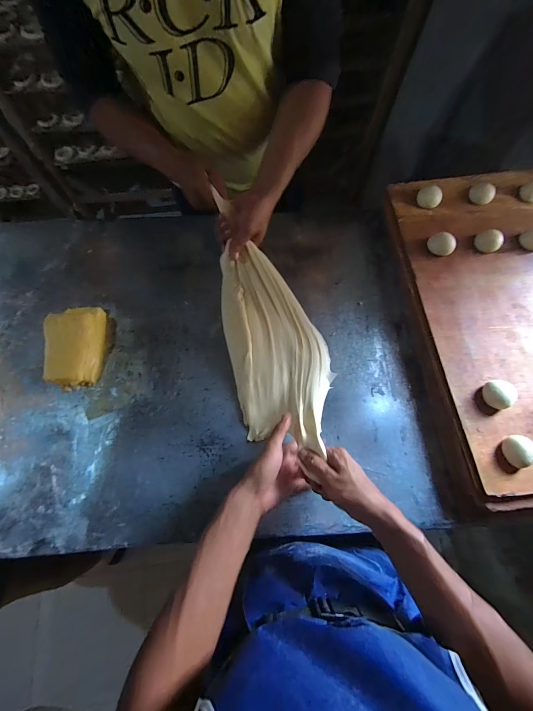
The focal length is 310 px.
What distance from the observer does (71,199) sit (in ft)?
5.286

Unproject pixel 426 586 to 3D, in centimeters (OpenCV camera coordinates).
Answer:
(17.9, 25.8, 34.9)

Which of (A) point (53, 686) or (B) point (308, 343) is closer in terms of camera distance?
(B) point (308, 343)

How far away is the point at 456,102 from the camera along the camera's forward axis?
43.08 inches

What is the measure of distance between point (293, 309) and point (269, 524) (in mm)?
368

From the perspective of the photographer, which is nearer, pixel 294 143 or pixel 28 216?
pixel 294 143

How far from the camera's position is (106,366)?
561 millimetres

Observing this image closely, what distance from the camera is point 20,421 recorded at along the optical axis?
0.540 metres

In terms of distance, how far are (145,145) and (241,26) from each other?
0.260 m

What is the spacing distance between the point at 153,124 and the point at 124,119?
0.174 ft

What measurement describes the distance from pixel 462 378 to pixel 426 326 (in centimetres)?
10.8

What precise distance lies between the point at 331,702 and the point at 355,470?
0.222 meters

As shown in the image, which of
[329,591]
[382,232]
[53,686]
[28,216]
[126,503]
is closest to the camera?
[329,591]

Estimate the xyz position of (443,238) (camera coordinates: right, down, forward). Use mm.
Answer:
(331, -219, 583)

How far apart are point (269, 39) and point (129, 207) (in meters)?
1.636

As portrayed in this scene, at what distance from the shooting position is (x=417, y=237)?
23.38 inches

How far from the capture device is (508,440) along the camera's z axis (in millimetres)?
472

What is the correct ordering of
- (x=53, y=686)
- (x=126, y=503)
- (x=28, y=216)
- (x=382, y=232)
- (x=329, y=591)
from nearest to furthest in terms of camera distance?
(x=329, y=591) < (x=126, y=503) < (x=382, y=232) < (x=53, y=686) < (x=28, y=216)

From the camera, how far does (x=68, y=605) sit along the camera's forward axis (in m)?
1.315

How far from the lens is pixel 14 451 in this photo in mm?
527

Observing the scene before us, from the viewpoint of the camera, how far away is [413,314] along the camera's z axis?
58.9 cm

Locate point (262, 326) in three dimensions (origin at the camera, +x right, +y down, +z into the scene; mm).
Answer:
(-7, -52, 571)

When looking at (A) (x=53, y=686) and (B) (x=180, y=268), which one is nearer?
(B) (x=180, y=268)
